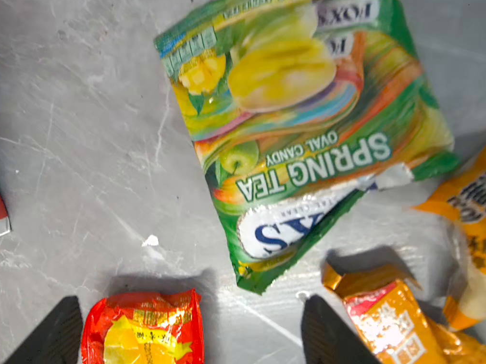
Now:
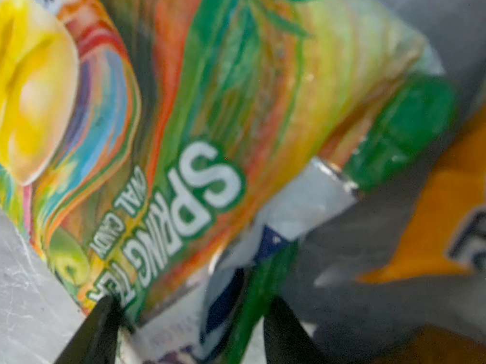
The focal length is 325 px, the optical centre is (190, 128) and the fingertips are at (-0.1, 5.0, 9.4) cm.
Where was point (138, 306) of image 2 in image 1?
[285, 194]
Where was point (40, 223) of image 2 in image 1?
[238, 133]
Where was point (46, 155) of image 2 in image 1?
[281, 105]
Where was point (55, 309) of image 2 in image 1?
[156, 191]
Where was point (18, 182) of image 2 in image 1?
[241, 108]
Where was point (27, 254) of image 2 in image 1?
[158, 149]
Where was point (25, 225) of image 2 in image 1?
[216, 130]
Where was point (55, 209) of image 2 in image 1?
[263, 130]
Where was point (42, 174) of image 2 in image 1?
[269, 111]
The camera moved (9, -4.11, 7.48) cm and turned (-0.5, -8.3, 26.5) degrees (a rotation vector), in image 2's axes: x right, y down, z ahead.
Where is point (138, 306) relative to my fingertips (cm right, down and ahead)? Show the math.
In image 1: (285, 194)
Lens distortion: small
Without the rotation = (285, 194) rotated by (0.5, 8.3, -26.5) degrees = (358, 132)
Shift in x = 358 - 138 = 220 px
Pixels from centre = 358 - 190 = 168 px
Depth = (focal length * move right - pixels from centre * move ahead) / shift = (325 * 9 - 168 * 7.48) / 220 = (2925 - 1256.64) / 220 = 1668.36 / 220 = 7.6 cm
Right of the camera ≈ -1.2 cm
Down from the camera ≈ 3.9 cm
Offset = (right, down, depth) - fingertips = (-1.2, 3.9, 7.6) - (-0.1, 5.0, 9.4) = (-1.1, -1.1, -1.8) cm
Between the fingers? no
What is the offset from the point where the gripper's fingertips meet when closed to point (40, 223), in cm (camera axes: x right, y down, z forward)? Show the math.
In image 1: (238, 133)
Lens distortion: small
Without the rotation = (238, 133) rotated by (0.5, 8.3, -26.5) degrees = (282, 97)
Shift in x = 282 - 40 = 242 px
Pixels from centre = 282 - 190 = 92 px
Depth = (focal length * move right - pixels from centre * move ahead) / shift = (325 * 9 - 92 * 7.48) / 242 = (2925 - 688.16) / 242 = 2236.84 / 242 = 9.2 cm
Right of the camera ≈ -4.3 cm
Down from the camera ≈ 2.5 cm
Offset = (right, down, depth) - fingertips = (-4.3, 2.5, 9.2) - (-0.1, 5.0, 9.4) = (-4.2, -2.5, -0.2) cm
Between the fingers? no
